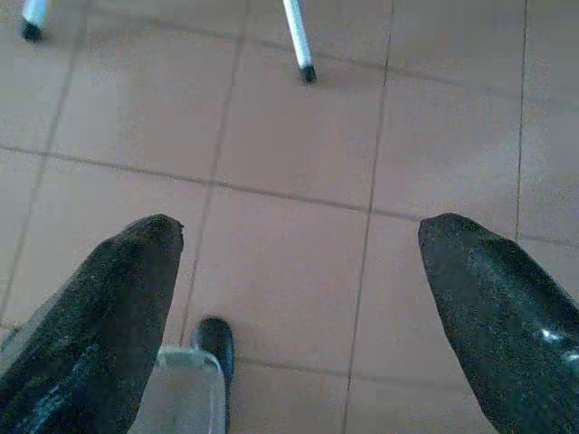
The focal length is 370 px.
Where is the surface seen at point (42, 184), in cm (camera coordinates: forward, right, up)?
(65.9, -43.9, 3.9)

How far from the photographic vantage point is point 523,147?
0.776 metres

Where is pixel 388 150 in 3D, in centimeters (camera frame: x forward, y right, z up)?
(72.2, 20.2, 11.2)

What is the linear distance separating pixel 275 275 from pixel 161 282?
0.593 meters

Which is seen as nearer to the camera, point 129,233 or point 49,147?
point 129,233

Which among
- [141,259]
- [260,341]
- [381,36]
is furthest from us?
[381,36]

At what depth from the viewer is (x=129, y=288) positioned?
0.226ft

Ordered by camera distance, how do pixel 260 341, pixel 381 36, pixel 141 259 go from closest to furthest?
pixel 141 259 → pixel 260 341 → pixel 381 36

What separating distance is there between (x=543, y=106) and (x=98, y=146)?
0.937 m

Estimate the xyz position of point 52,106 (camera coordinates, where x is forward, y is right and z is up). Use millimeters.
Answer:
(686, -439, 188)

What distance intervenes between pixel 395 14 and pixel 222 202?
0.559 metres

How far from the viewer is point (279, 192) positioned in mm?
684

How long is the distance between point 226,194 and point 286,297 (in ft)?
0.711

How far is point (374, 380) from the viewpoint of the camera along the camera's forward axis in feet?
2.155

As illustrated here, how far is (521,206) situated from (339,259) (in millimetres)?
396

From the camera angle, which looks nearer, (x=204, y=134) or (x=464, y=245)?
(x=464, y=245)

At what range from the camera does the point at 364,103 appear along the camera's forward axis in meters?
0.735

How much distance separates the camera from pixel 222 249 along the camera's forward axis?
0.658 meters

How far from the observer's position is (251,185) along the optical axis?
682mm

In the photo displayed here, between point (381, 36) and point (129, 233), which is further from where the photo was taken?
point (381, 36)

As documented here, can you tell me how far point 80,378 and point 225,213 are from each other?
620mm

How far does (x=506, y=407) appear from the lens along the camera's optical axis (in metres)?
0.067

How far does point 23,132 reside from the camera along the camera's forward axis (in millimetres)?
675
